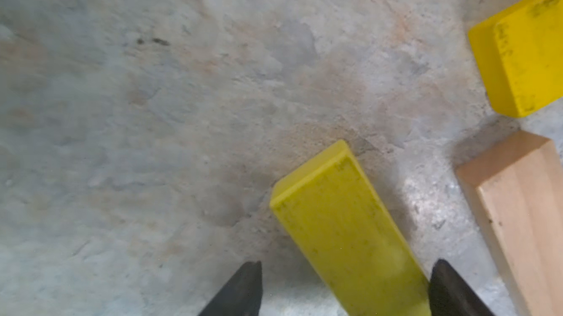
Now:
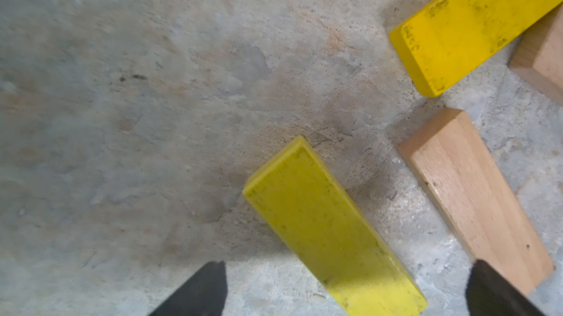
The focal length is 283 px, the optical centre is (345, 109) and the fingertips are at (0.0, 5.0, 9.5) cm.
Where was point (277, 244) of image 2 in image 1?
[298, 261]
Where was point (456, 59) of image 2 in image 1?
[555, 74]
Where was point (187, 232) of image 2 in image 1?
[196, 233]
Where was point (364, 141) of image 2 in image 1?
[417, 156]
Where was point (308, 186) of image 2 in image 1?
[350, 206]
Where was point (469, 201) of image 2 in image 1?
[537, 249]
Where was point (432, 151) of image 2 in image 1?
[505, 184]
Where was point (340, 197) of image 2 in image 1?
[386, 223]
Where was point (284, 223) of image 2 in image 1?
[316, 246]
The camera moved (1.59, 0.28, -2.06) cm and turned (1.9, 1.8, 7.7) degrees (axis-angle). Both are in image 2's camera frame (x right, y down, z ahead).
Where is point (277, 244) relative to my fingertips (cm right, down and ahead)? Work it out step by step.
Same point in image 1: (298, 261)
Lens distortion: small
Corrected for the turn = (298, 261) rotated by (-1.9, -1.8, -7.7) degrees = (310, 280)
Disparity in y = 280 − 244 = 36 px
Pixels from centre = 280 − 109 = 171 px
Depth = (focal length × move down − pixels from centre × move ahead) ÷ disparity = (283 × 0.28 − 171 × (-2.06)) ÷ 36 = (79.24 − (-352.26)) ÷ 36 = 431.5 ÷ 36 = 12.0 cm
Right of the camera ≈ -2.9 cm
Down from the camera ≈ 5.3 cm
From the fingertips = (right, down, depth) − fingertips = (-2.9, 5.3, 12.0) − (0.0, 5.0, 9.5) = (-2.9, 0.3, 2.5) cm
Is that point where the fingertips would close? no
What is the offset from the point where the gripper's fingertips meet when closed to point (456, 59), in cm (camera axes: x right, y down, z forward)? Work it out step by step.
Same point in image 1: (555, 74)
Lens distortion: small
Corrected for the turn = (555, 74) rotated by (-1.9, -1.8, -7.7) degrees = (535, 58)
Disparity in x = 535 − 456 = 79 px
Pixels from centre = 535 − 345 = 190 px
Depth = (focal length × move right − pixels from centre × move ahead) ÷ disparity = (283 × 1.59 − 190 × (-2.06)) ÷ 79 = (449.97 − (-391.4)) ÷ 79 = 841.37 ÷ 79 = 10.7 cm
Right of the camera = (x − centre x) × depth ÷ focal length = (456 − 345) × 10.7 ÷ 283 = 4.2 cm
Down from the camera = (y − centre y) × depth ÷ focal length = (59 − 109) × 10.7 ÷ 283 = -1.9 cm
From the fingertips = (right, down, depth) − fingertips = (4.2, -1.9, 10.7) − (0.0, 5.0, 9.5) = (4.2, -6.9, 1.2) cm
Is that point where the fingertips would close? no
